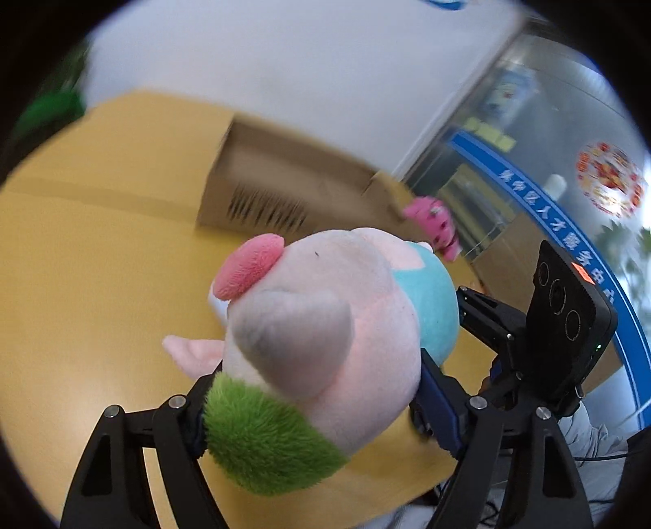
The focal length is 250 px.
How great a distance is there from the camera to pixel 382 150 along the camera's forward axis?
3.228ft

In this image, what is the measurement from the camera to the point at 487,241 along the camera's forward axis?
0.757 m

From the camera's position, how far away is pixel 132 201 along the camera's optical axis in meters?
0.278

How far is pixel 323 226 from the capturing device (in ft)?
1.119

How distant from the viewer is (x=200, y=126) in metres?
0.516

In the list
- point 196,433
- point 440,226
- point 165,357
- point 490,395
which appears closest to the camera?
point 196,433

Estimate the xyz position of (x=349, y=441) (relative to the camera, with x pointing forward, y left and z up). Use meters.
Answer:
(0.076, -0.009, -0.058)

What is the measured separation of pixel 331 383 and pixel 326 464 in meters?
0.033

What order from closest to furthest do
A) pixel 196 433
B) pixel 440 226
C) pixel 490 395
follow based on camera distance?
pixel 196 433 → pixel 490 395 → pixel 440 226

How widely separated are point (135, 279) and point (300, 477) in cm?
26.9

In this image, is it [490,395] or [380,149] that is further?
[380,149]

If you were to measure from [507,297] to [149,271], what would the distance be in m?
0.923

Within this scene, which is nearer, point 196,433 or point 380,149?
point 196,433

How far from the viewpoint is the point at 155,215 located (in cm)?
29.0

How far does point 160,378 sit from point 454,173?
1.159 metres

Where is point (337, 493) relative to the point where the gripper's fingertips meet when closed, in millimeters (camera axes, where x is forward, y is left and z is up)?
(55, -14, -183)

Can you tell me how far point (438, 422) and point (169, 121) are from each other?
0.752m

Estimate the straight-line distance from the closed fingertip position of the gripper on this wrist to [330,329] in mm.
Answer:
62

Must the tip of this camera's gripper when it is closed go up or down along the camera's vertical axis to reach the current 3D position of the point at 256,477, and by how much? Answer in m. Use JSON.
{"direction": "down", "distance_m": 0.035}

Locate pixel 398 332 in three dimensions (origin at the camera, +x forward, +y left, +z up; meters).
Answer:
(0.086, -0.027, -0.019)

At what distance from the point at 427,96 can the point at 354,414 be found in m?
1.174

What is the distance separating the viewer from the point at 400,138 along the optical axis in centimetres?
93.9

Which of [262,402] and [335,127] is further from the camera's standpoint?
[335,127]

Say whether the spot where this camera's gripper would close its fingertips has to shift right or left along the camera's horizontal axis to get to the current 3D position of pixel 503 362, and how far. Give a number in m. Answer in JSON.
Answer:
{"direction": "right", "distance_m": 0.144}

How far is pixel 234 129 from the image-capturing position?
0.442 metres

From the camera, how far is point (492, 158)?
73.1 cm

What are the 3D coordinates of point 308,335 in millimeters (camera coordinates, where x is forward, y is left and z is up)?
(69, 4, -16)
